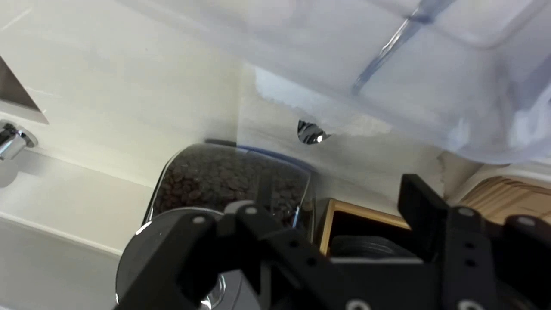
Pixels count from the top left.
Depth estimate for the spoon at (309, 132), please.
28.1cm
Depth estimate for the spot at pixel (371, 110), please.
25.5cm
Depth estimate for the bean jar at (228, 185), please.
27.4cm
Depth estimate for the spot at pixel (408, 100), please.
23.9cm
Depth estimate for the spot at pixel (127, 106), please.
35.1cm
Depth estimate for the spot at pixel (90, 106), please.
37.3cm
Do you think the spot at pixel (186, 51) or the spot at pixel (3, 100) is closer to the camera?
the spot at pixel (186, 51)
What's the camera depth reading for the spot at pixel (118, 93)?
33.8cm
